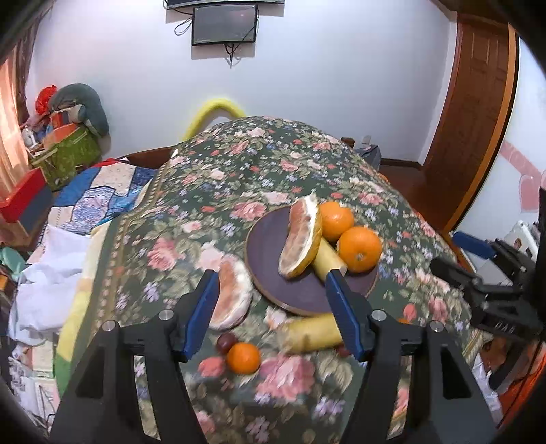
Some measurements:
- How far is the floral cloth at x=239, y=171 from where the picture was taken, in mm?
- 475 mm
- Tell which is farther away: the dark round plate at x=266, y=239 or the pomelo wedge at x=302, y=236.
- the dark round plate
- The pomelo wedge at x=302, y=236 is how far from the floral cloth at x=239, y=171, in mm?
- 277 mm
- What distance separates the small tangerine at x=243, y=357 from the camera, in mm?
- 166 mm
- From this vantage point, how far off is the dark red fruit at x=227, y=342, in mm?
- 188 mm
